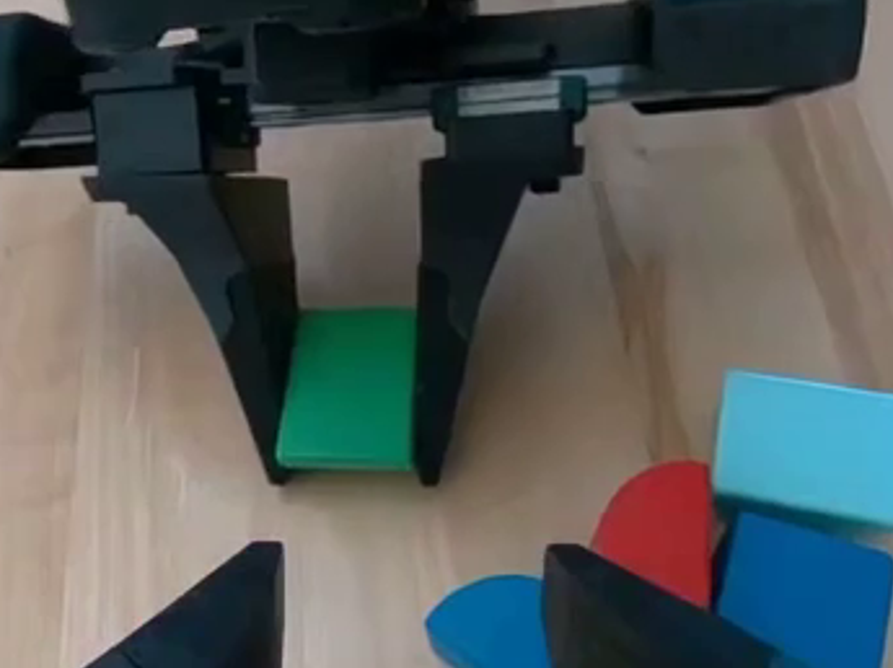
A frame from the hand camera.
If a grasp were aimed at the exact centre of this view, on which side of the small blue wooden block at pixel (803, 581) would the gripper close, left or right?
Left
If the photo were flipped upside down, which of the green block at pixel (348, 412) or the red block at pixel (653, 539) would end up nearer the bottom edge?
The green block
Scanning the picture right to left like Arabic text, which would you reach first, the red block at pixel (653, 539) or the small blue wooden block at pixel (803, 581)?
The small blue wooden block
If the robot must leave behind whichever item appears nearer the top of the photo, which of the red block at pixel (653, 539) or the green block at pixel (348, 412) does it take?
The red block
If the arms must not cross, with one working from the image's left and the other from its right, which object goes to the left arm, the red block at pixel (653, 539) or the green block at pixel (348, 412)?
The green block
